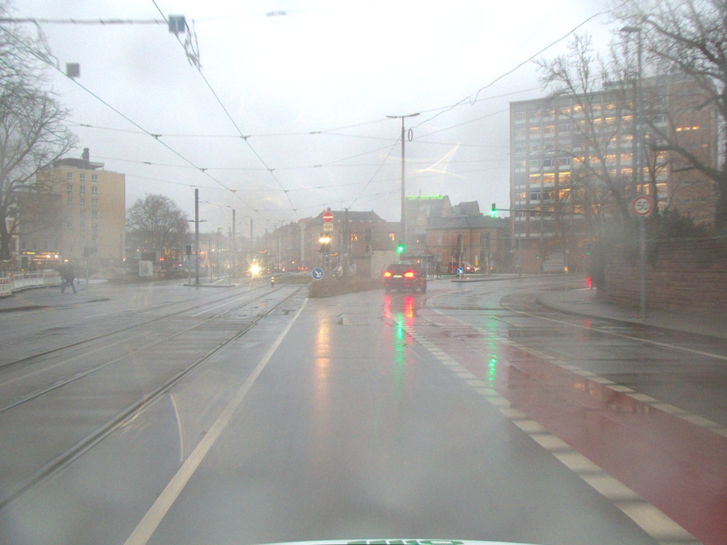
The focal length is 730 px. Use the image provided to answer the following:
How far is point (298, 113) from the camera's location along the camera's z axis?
40566mm

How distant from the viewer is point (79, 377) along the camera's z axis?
1030 cm

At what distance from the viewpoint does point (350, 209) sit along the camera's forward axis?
37092 mm

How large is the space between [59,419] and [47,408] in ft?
2.78

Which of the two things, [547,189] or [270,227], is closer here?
[547,189]

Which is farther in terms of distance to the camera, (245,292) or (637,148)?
(245,292)

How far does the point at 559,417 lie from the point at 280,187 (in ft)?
113

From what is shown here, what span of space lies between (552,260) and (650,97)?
785cm

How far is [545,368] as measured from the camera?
450 inches

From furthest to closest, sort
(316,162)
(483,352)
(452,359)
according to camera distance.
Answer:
(316,162) > (483,352) > (452,359)

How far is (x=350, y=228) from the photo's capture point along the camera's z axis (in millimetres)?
37133

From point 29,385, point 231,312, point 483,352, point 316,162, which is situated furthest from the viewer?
point 316,162

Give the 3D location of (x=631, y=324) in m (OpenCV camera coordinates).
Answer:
(8.09, 1.48, 22.06)

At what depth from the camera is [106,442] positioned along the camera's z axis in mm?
6481

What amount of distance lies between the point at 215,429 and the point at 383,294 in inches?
1197

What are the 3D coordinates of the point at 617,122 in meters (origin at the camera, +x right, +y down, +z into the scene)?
(9.58, -5.38, 27.58)

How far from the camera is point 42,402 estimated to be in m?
8.21

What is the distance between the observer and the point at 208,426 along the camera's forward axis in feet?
23.1

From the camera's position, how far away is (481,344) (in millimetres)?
15203

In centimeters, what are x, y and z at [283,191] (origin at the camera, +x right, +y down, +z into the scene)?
(-445, -429, 4100)

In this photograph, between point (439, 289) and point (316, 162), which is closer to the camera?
point (316, 162)

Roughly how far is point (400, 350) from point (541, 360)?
24550mm

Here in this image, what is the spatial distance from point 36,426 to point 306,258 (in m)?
30.2
